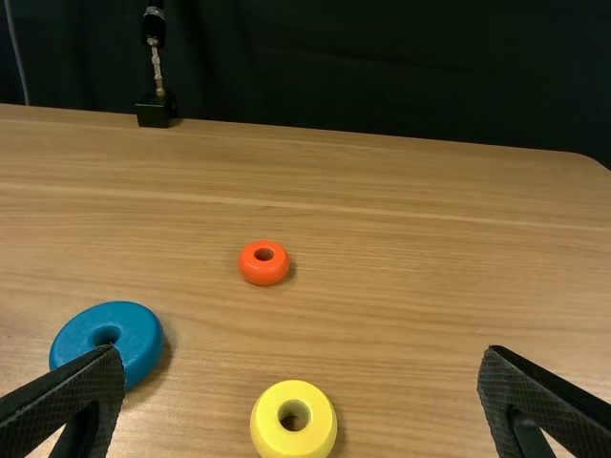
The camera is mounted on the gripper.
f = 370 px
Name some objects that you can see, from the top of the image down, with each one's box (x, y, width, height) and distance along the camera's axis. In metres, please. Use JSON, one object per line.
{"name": "black square stand", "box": [136, 90, 41, 38], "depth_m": 0.552}
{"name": "red ring", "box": [238, 240, 52, 46], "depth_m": 0.309}
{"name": "blue ring", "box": [49, 301, 114, 89], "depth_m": 0.241}
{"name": "yellow ring", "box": [250, 380, 87, 78], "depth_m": 0.197}

